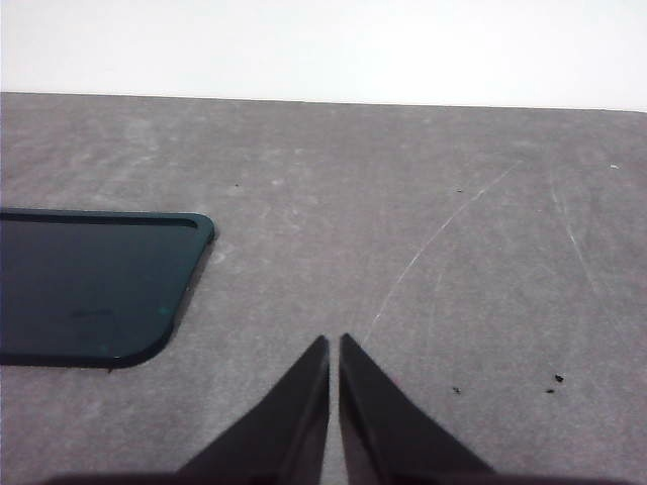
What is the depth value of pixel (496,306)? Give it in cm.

31.5 centimetres

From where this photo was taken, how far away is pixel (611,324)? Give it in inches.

12.0 inches

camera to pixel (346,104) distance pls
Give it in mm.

686 millimetres

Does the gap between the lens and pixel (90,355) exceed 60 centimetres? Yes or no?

no

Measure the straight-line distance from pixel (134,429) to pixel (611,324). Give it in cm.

29.6 centimetres

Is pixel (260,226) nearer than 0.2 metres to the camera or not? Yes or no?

no

